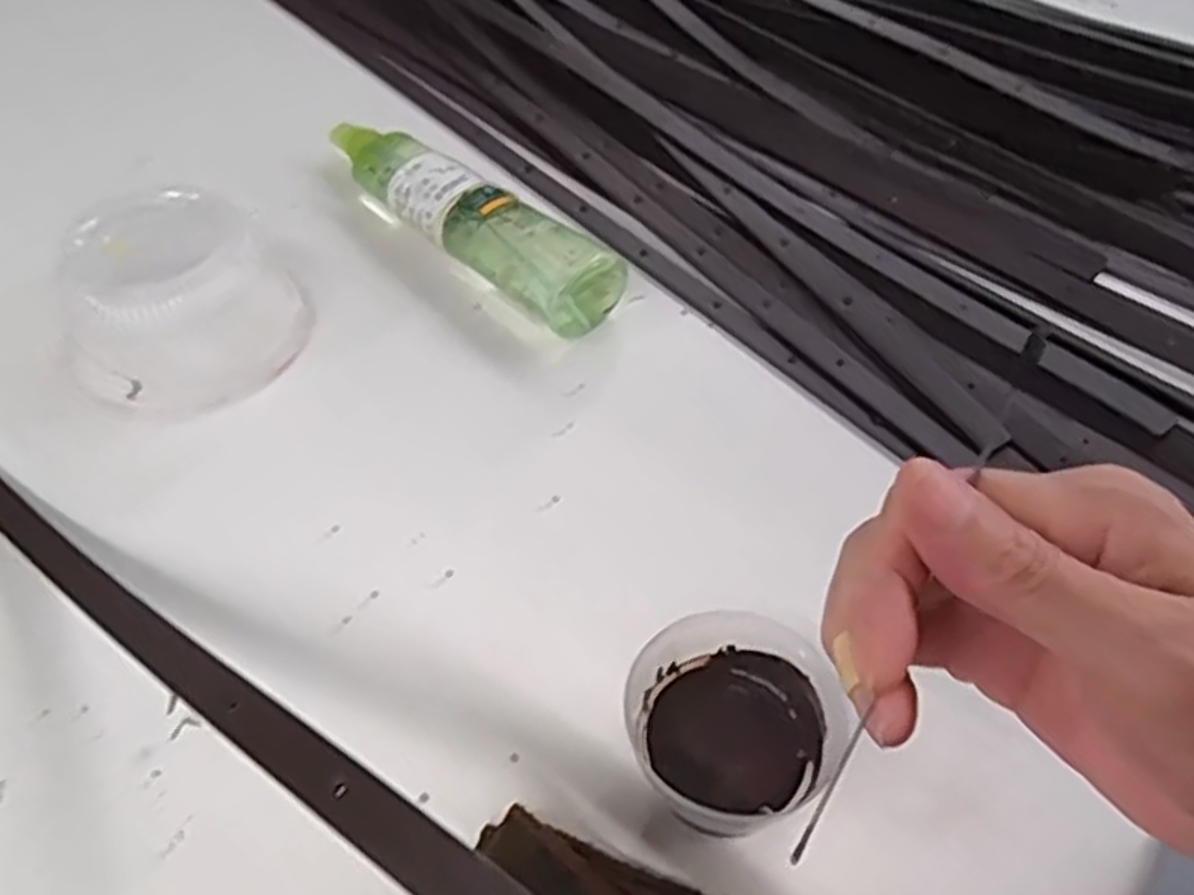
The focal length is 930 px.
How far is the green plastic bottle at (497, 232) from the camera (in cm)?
49.7
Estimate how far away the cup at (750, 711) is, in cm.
30.1
